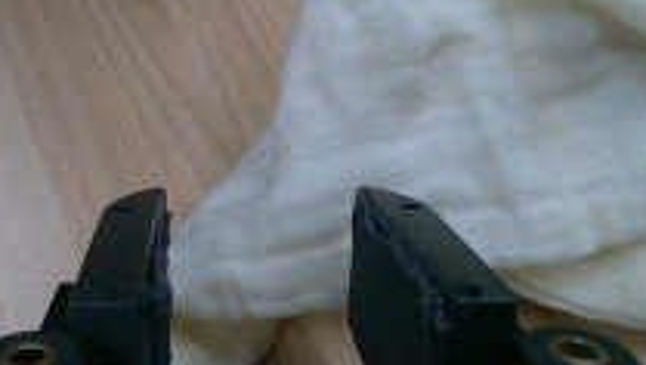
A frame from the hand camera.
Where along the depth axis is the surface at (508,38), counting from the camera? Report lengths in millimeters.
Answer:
approximately 137 millimeters
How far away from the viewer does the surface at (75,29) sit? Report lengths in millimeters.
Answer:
approximately 154 millimeters
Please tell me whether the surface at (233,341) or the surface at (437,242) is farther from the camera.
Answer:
the surface at (233,341)
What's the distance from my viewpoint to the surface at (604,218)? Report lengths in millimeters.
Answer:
approximately 113 millimeters
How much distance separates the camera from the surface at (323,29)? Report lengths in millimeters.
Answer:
approximately 122 millimeters
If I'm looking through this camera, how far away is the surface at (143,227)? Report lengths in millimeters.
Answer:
approximately 87 millimeters
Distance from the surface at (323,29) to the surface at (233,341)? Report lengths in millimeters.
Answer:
approximately 57 millimeters
